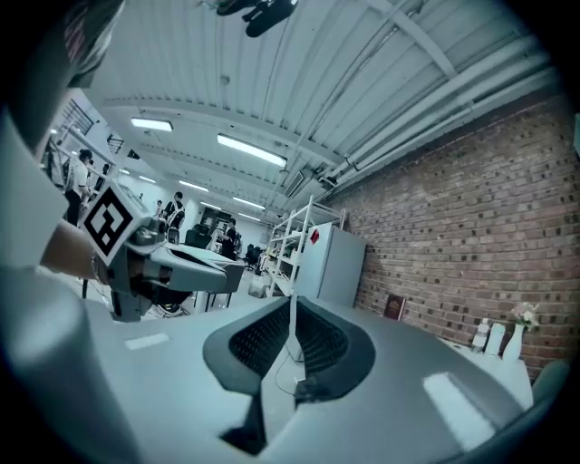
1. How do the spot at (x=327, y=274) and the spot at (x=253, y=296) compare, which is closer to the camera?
The spot at (x=327, y=274) is closest.
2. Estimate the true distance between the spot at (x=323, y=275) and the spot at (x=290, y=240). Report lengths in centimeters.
It comes to 145 centimetres.
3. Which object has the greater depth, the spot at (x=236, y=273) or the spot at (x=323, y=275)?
The spot at (x=236, y=273) is the farther one.
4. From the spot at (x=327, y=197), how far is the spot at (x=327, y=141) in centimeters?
Around 128 centimetres.
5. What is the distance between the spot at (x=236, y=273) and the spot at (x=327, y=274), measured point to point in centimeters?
I'd say 108 centimetres.
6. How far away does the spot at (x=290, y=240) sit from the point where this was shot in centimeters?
That's 263 centimetres.
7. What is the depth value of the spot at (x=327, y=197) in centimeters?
I'd estimate 297 centimetres.
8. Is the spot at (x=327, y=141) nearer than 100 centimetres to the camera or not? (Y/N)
N
